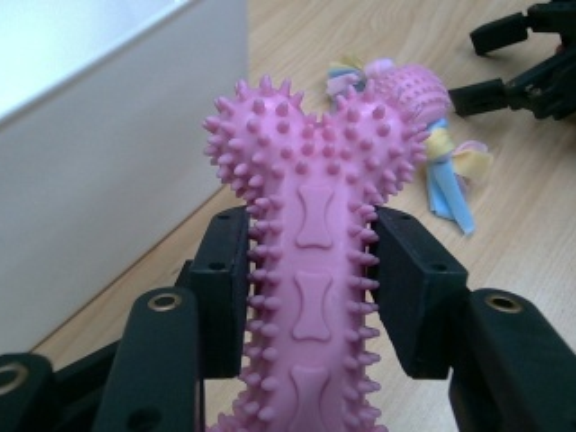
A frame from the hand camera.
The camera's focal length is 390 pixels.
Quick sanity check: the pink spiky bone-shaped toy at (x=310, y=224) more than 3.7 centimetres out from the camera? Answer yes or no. Yes
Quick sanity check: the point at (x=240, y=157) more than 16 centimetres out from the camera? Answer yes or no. No
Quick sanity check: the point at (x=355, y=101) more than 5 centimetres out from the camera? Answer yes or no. Yes
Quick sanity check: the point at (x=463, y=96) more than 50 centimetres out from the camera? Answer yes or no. No
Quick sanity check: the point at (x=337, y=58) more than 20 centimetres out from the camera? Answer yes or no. Yes
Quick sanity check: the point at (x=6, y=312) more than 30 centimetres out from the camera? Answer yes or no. No
